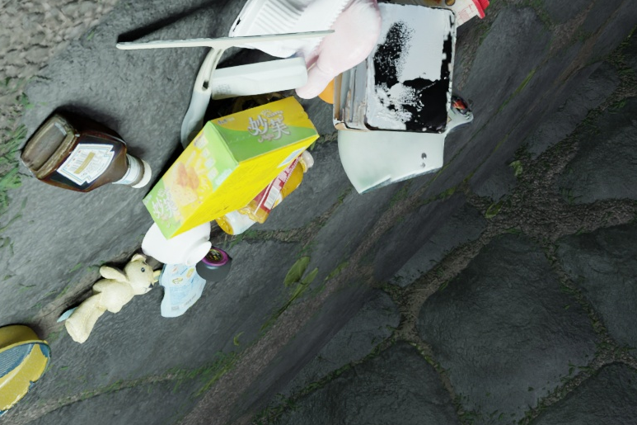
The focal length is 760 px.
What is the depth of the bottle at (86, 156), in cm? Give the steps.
Edge pixels: (31, 136), (148, 183)
Actual span parallel to the image plane ~ 14.1 cm
Apparent span = sqrt((148 - 31)**2 + (183 - 136)**2) = 126 px
Distance from the camera = focal length * actual span / apparent span = 760 * 14.1 / 126 = 85.0 cm
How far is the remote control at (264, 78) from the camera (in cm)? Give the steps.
Edge pixels: (209, 86), (306, 71)
Actual span parallel to the image plane ~ 12.3 cm
Apparent span = sqrt((306 - 209)**2 + (86 - 71)**2) = 98 px
Distance from the camera = focal length * actual span / apparent span = 760 * 12.3 / 98 = 95.4 cm
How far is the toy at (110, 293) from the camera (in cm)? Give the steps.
Edge pixels: (64, 326), (146, 262)
Actual span parallel to the image plane ~ 15.2 cm
Apparent span = sqrt((146 - 64)**2 + (326 - 262)**2) = 104 px
Distance from the camera = focal length * actual span / apparent span = 760 * 15.2 / 104 = 111.1 cm
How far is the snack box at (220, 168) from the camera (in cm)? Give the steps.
Edge pixels: (158, 227), (296, 99)
Actual span parallel to the image plane ~ 25.2 cm
Apparent span = sqrt((296 - 158)**2 + (227 - 99)**2) = 188 px
Distance from the camera = focal length * actual span / apparent span = 760 * 25.2 / 188 = 101.9 cm
